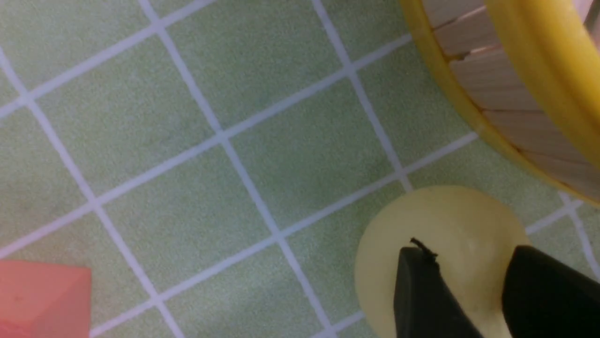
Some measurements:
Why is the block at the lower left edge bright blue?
It isn't blue; the block there is a pinkish red.

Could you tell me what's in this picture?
A dark gripper is over a round, cream-coloured object on a green surface with a pale grid, with part of a yellow-rimmed container at the upper right and a reddish block at the lower left.

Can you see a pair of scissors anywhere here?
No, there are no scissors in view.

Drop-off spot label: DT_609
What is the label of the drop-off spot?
DT_609

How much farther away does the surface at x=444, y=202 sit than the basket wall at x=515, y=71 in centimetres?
Roughly 2.5 centimetres.

